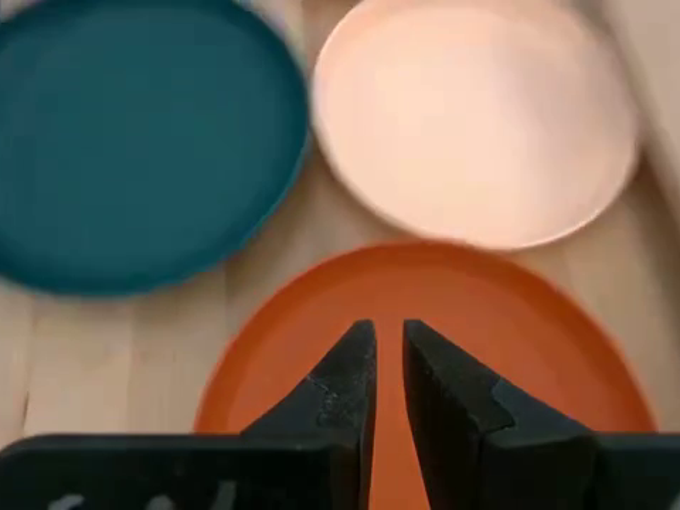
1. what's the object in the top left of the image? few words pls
a dark teal plate
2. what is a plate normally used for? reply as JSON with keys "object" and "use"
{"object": "plate", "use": "serving or holding food"}
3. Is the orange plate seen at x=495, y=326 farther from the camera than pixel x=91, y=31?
No.
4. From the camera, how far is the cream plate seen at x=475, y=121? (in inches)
10.2
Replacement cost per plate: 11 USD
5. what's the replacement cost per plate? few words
11 USD
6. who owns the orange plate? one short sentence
I can't tell who owns it from the photo.
